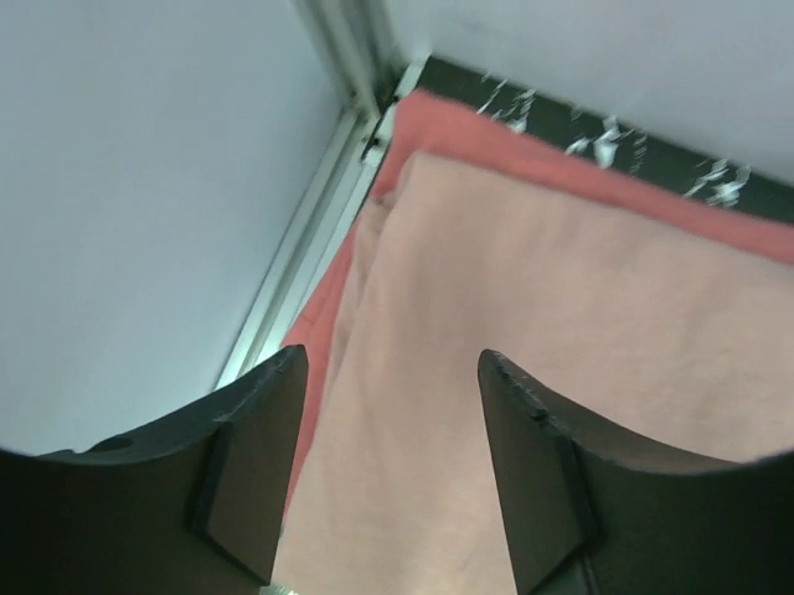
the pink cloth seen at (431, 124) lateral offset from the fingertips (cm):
1.7 to the right
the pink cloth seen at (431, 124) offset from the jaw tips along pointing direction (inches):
5.7
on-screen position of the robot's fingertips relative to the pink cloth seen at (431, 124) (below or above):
below
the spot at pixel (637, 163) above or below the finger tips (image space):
above
